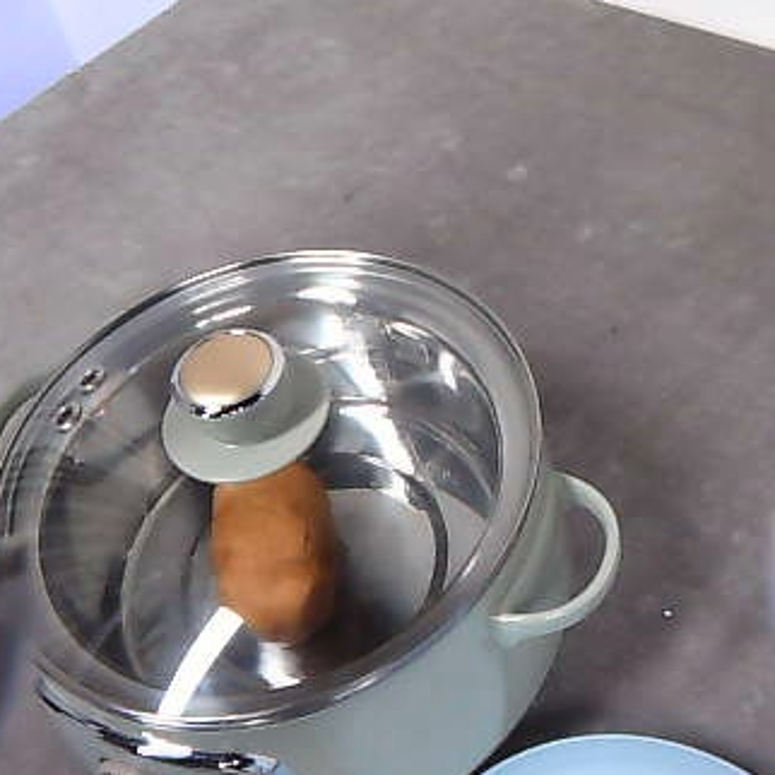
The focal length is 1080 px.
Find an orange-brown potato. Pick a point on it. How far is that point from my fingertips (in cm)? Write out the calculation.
Where the fingertips would meet: pixel (410, 569), depth ≈ 13.4 cm
Orange-brown potato: pixel (273, 525), depth ≈ 47.1 cm
Ahead = object depth − fingertip depth = 47.1 − 13.4 = 33.7 cm
Right of the fingertips ≈ -6.0 cm
Down from the fingertips ≈ 4.6 cm
Total distance = √(ahead² + right² + down²) = √(33.7² + (-6.0)² + 4.6²) = 34.5 cm
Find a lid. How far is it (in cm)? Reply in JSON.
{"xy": [357, 362], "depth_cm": 53.5}
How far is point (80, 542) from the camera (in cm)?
50.8
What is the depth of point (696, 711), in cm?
49.5
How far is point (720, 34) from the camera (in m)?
0.818
